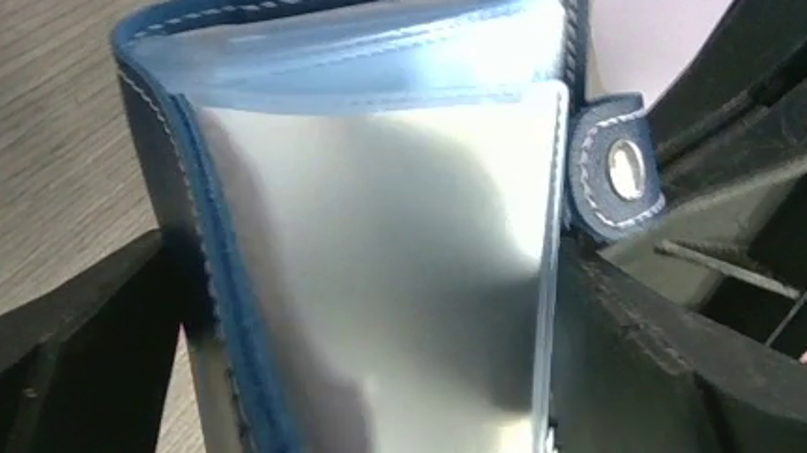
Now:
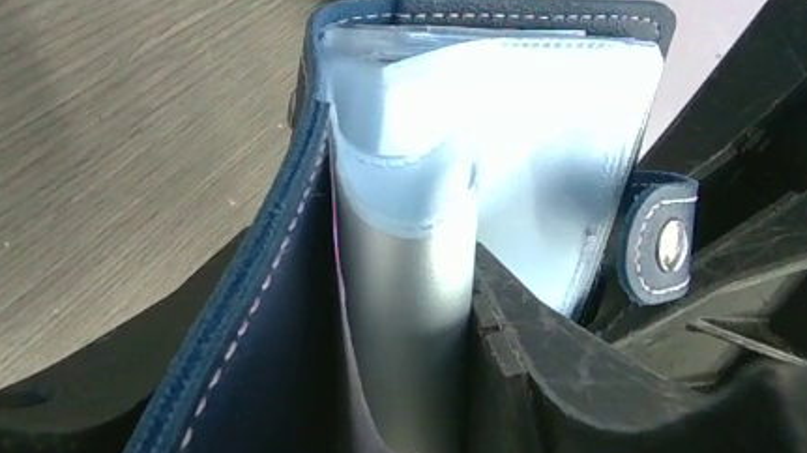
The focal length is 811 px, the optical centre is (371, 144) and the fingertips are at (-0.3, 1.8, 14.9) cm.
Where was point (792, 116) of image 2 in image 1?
out of view
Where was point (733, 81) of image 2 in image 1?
[749, 27]
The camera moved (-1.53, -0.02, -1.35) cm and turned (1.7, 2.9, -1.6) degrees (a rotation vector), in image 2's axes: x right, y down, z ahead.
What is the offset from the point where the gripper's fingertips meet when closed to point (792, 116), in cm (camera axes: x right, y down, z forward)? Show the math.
Same point in image 1: out of view, so can't triangulate
Estimated depth ~ 20.5 cm
Right of the camera ~ 10.8 cm
Down from the camera ~ -0.7 cm
Offset = (right, down, depth) - fingertips = (10.8, -0.7, 20.5) - (-0.3, 1.8, 14.9) = (11.1, -2.5, 5.6) cm
If I closed now, would that point be between the fingertips? no
